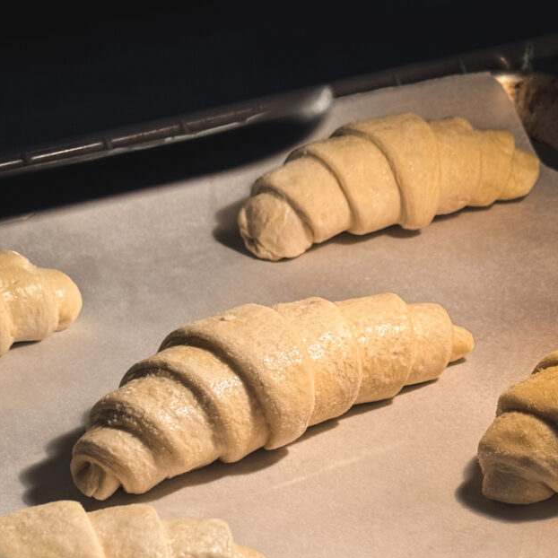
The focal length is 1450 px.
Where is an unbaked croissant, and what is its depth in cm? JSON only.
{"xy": [256, 384], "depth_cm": 45.0}
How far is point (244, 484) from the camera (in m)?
0.462
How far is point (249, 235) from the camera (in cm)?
55.3
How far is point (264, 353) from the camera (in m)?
0.453
